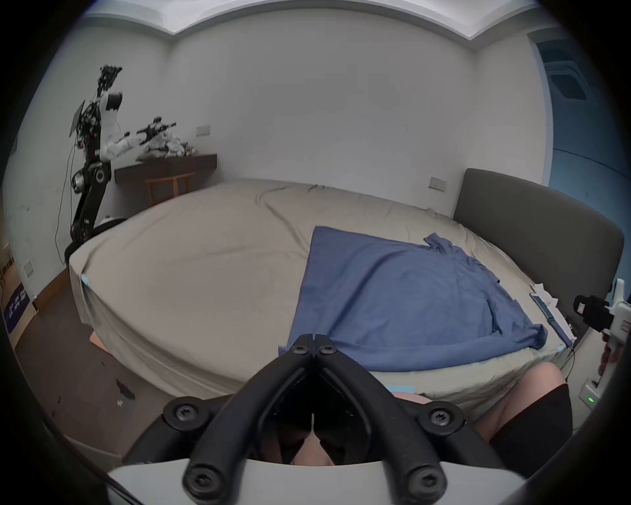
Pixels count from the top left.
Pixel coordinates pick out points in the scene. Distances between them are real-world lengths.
Checking: how far is pixel column 396, row 158 from pixel column 175, row 333?
Straight line: 1.658 meters.
Please estimate how far pixel column 387, row 234 lies from pixel column 403, row 119.
It comes to 1.165 meters.
Estimate the distance that separates pixel column 473, row 225 and pixel column 226, row 188.
Around 1.837 meters.
Along the viewing direction, how far away is pixel column 396, row 158?
Pixel column 396, row 158 sits about 1.309 meters away.
Quick one: depth of pixel column 320, row 198?
1.085 meters or so.
Estimate depth: pixel column 473, row 225.
1.126 meters or so.
